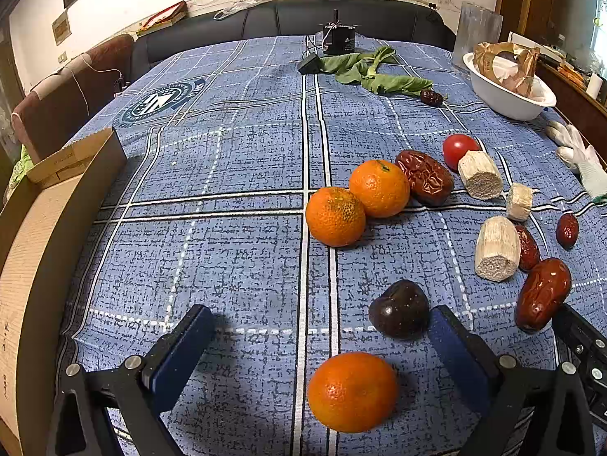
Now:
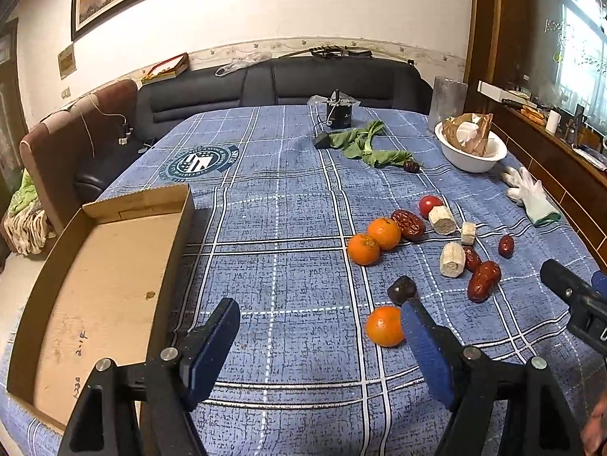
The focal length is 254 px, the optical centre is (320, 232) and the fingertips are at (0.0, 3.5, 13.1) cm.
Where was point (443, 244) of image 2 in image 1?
[481, 216]
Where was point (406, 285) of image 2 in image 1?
[408, 303]
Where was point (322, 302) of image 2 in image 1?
[243, 317]
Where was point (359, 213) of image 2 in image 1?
[342, 153]
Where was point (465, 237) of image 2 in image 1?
[515, 208]
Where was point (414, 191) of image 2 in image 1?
[435, 127]
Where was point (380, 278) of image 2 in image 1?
[363, 275]
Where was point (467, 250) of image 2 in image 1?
[521, 232]
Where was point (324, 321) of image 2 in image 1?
[240, 356]
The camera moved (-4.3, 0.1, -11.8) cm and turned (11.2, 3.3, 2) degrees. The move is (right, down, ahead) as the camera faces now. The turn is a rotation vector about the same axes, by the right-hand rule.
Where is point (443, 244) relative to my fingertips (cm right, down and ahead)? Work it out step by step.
Same point in image 1: (481, 216)
Lens distortion: too large to triangulate
Depth ~ 27.3 cm
Right of the camera ~ 14.4 cm
Down from the camera ~ 1.3 cm
Offset = (right, down, depth) - fingertips = (14.4, 1.3, 27.3) - (0.0, 3.5, 13.1) = (14.4, -2.2, 14.2) cm
Between the fingers? no
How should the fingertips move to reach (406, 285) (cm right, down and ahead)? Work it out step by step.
Same point in image 1: (408, 303)
Lens distortion: small
With the camera's turn undone = (408, 303) rotated by (-11.2, -3.3, -2) degrees = (401, 355)
Shift in y = 355 - 285 = 70 px
Pixels from centre = 355 - 232 = 123 px
Depth = (focal length * move down - pixels from centre * move ahead) / shift = (254 * 0.1 - 123 * (-11.8)) / 70 = (25.4 - (-1451.4)) / 70 = 1476.8 / 70 = 21.1 cm
Right of the camera ~ 7.5 cm
Down from the camera ~ 4.6 cm
Offset = (right, down, depth) - fingertips = (7.5, 4.6, 21.1) - (0.0, 3.5, 13.1) = (7.5, 1.1, 8.0) cm
Between the fingers? no
